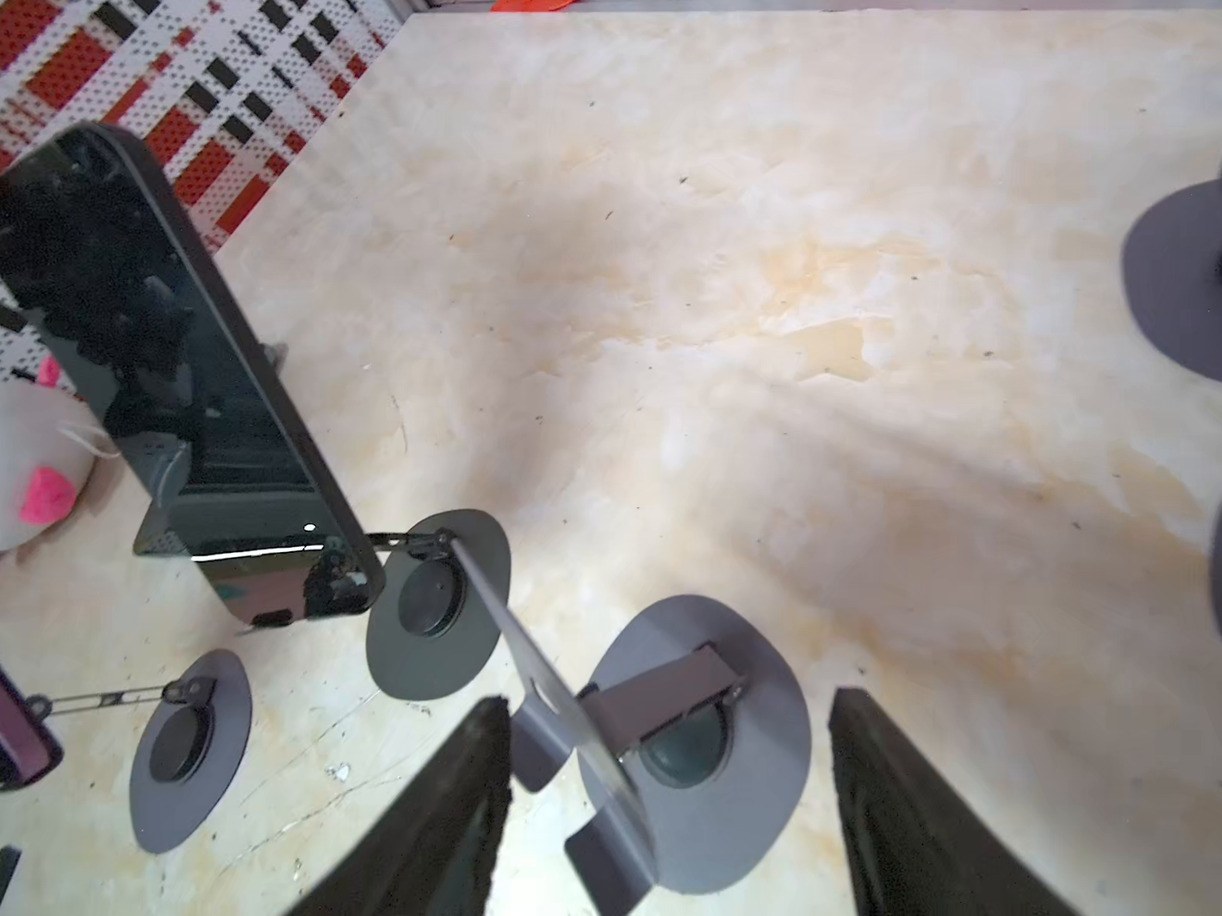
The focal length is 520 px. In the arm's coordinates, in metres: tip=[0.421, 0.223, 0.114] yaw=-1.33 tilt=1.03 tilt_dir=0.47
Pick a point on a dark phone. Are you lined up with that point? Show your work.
Dark phone: at (79, 224)
Where the gripper would land if lowered vertically: (767, 745)
Gap right in the picture ≈ -0.148 m
Gap up in the picture ≈ 0.117 m
Picture right, in the arm's axes = (cos(yaw), sin(yaw)) = (cos(-1.33), sin(-1.33)) = (0.238, -0.971)
Picture up, in the arm's axes = (-sin(yaw), cos(yaw)) = (0.971, 0.238)
Move = gap right × picture right + gap up × picture up = -0.148 × (0.238, -0.971) + 0.117 × (0.971, 0.238) = (0.078, 0.172) m
New position = tip + move = (0.421, 0.223) + (0.078, 0.172) = (0.499, 0.395) m
Distance to move = √(0.078² + 0.172²) = 0.189 m
Lined up (within 0.02 m)? 0.189 ≥ 0.02, so no
